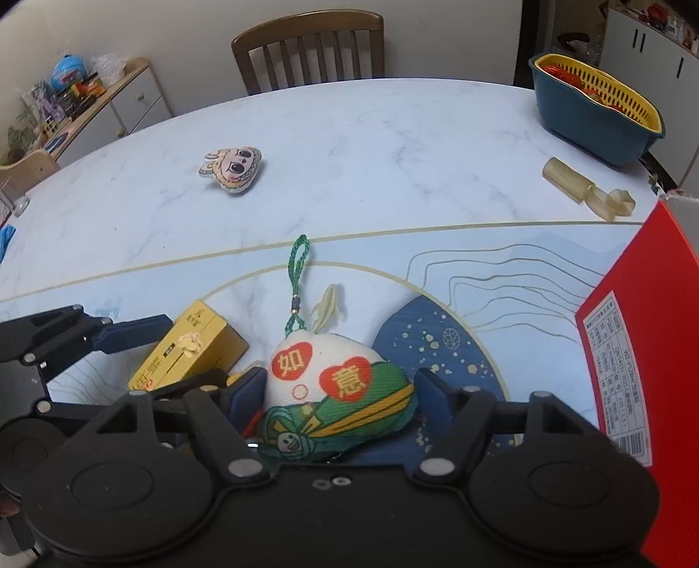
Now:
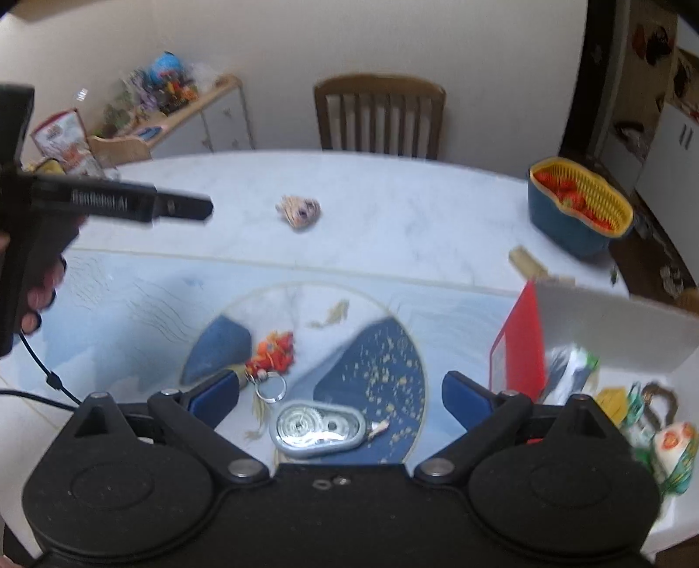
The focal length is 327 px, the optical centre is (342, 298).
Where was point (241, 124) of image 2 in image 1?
[160, 106]
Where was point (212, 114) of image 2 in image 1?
[123, 102]
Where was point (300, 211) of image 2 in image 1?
[234, 165]
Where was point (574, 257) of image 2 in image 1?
[608, 166]
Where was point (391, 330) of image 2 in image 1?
[426, 320]
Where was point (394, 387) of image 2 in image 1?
hidden
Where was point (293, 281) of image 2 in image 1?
[244, 273]
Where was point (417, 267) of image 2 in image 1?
[431, 207]
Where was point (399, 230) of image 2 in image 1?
[385, 160]
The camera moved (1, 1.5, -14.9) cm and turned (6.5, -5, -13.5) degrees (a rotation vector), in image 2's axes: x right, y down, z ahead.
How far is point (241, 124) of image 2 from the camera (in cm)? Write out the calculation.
Same point in image 1: (160, 106)
Lens distortion: too large to triangulate
Depth ≈ 115.2 cm
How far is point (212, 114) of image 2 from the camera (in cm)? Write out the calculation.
Same point in image 1: (123, 102)
Lens distortion: too large to triangulate
Depth ≈ 93.3 cm
